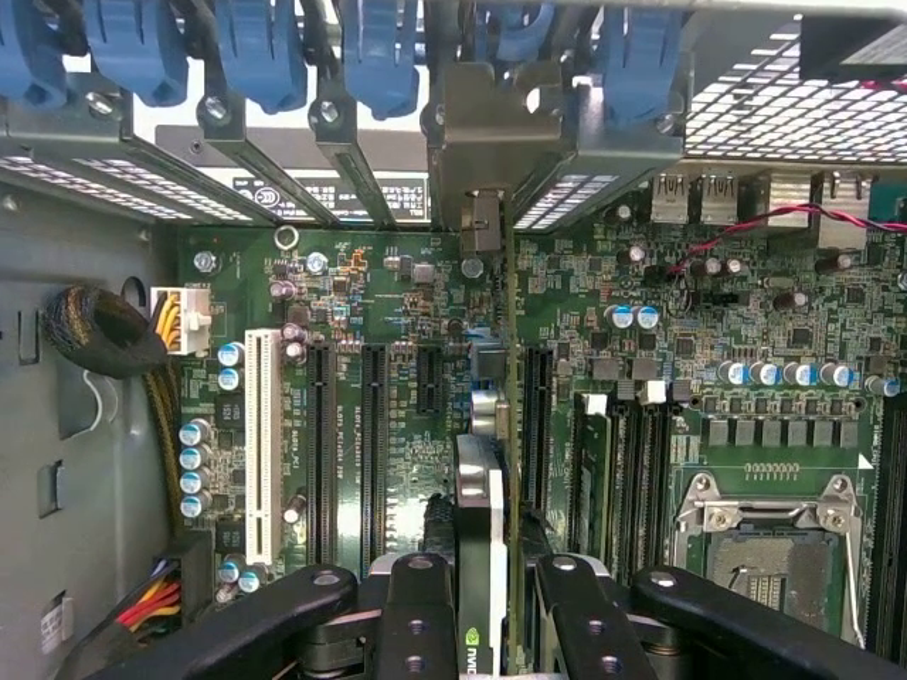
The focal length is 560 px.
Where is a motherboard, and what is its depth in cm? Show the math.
Position in the image: (697, 404)
Edge pixels: (181, 363), (879, 439)
Span in pixels = √((879 − 181)² + (439 − 363)²) = 702 px
True span ≈ 27.5 cm
Depth = focal length × true span ÷ span in pixels = 560 × 27.5 ÷ 702 = 21.9 cm
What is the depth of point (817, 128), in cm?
14.6
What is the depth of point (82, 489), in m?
0.167
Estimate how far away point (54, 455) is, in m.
0.155
